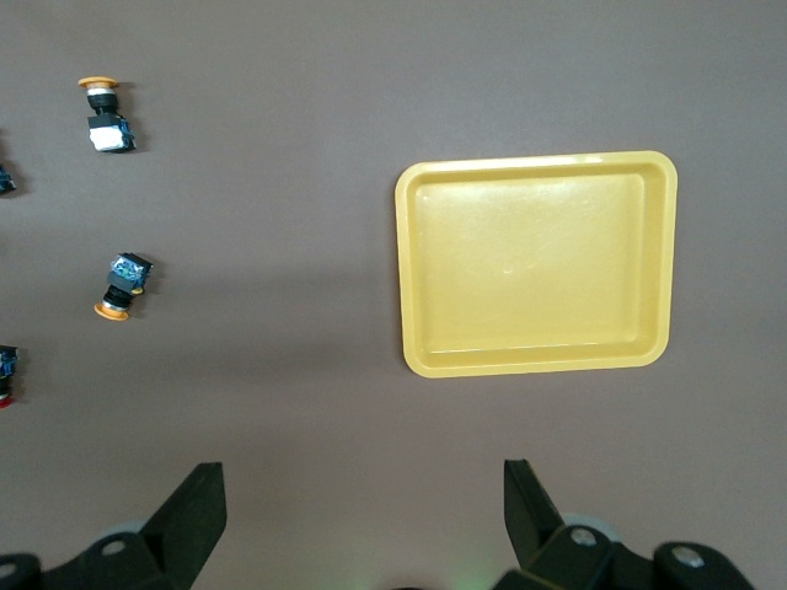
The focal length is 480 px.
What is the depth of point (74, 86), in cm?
55.7
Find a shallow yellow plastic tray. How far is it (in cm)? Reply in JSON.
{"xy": [536, 258], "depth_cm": 59.9}
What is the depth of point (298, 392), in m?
0.633
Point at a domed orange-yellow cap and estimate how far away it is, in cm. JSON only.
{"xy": [111, 314], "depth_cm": 58.1}
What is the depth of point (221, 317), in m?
0.613
